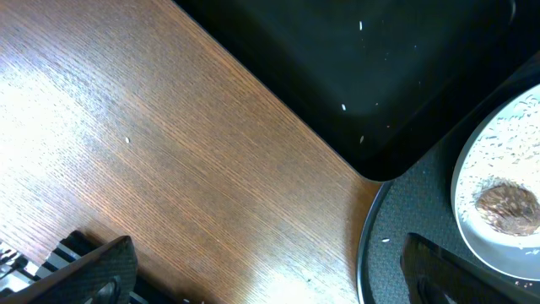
Q1. Less than 10 cm between the lens and the surface at x=270, y=164? Answer in JSON.
A1. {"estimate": false}

Q2. Measure how far the surface at x=260, y=156 and the surface at x=270, y=164 are from each other. Report lengths in cm. A rough figure will do. Answer in JSON.
A2. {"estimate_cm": 1}

Q3. Say how far the surface at x=302, y=154 is from the surface at x=450, y=176. Report lengths in cm. A rough figure will do. Answer in JSON.
A3. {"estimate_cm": 14}

Q4. How far back from the lens is the surface at x=449, y=46? Report lengths in cm. A rough figure will do. Answer in JSON.
A4. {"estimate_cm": 22}

Q5. Check whether the distance from the camera to the surface at x=450, y=176 exceeds 40 cm. Answer in JSON.
A5. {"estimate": false}

Q6. what depth is the surface at x=302, y=154 at
Report lengths in cm. A rough figure will do. Answer in JSON.
A6. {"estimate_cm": 24}

